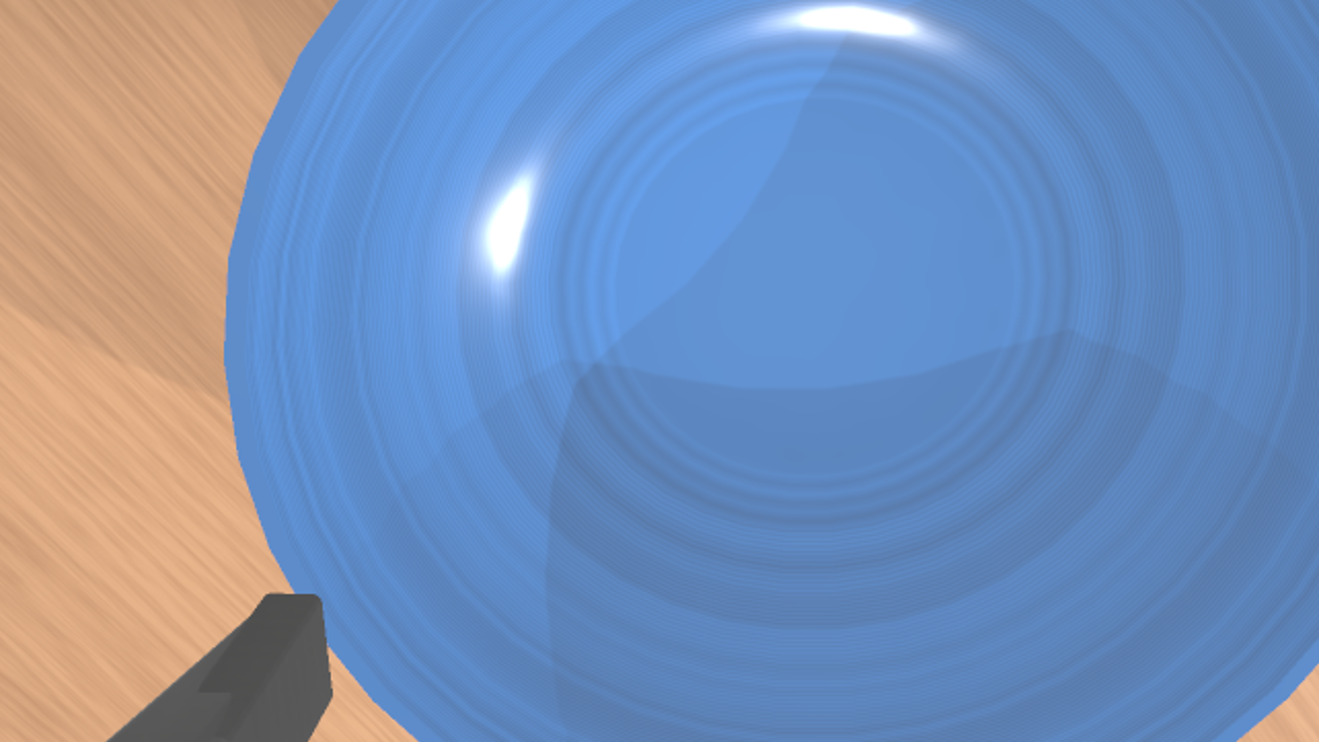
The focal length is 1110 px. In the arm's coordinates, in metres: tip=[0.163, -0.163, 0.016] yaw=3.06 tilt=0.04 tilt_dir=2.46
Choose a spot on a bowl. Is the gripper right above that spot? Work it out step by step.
Bowl: at (845, 278)
Spot straight below the gripper: (787, 313)
Error right in the picture ≈ 0.010 m
Error up in the picture ≈ 0.007 m
Picture right, in the arm's axes = (cos(yaw), sin(yaw)) = (cos(3.06), sin(3.06)) = (-0.997, 0.082)
Picture up, in the arm's axes = (-sin(yaw), cos(yaw)) = (-0.082, -0.997)
Move = error right × picture right + error up × picture up = 0.010 × (-0.997, 0.082) + 0.007 × (-0.082, -0.997) = (-0.011, -0.006) m
New position = tip + move = (0.163, -0.163) + (-0.011, -0.006) = (0.152, -0.169) m
Distance to move = √((-0.011)² + (-0.006)²) = 0.013 m
Lined up (within 0.02 m)? 0.013 < 0.02, so yes
